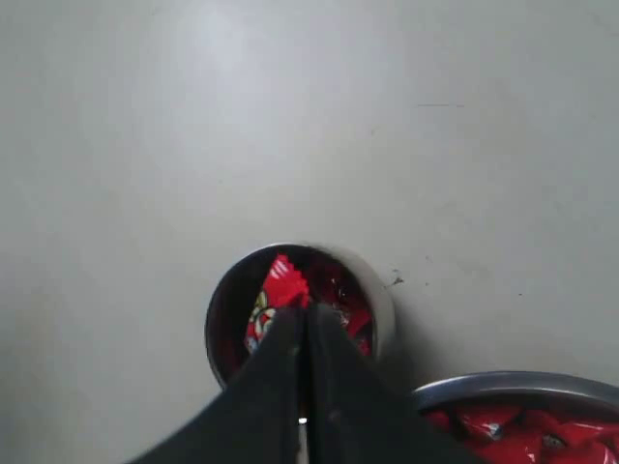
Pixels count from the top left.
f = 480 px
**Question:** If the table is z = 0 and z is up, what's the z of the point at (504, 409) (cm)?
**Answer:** Approximately 2.2 cm

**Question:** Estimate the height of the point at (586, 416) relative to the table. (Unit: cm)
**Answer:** Approximately 2.0 cm

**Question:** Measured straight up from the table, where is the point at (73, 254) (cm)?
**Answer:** Approximately 0.0 cm

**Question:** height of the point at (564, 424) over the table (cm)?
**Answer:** Approximately 2.0 cm

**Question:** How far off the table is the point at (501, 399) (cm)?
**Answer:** Approximately 2.5 cm

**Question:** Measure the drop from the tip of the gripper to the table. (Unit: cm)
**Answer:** Approximately 13.5 cm

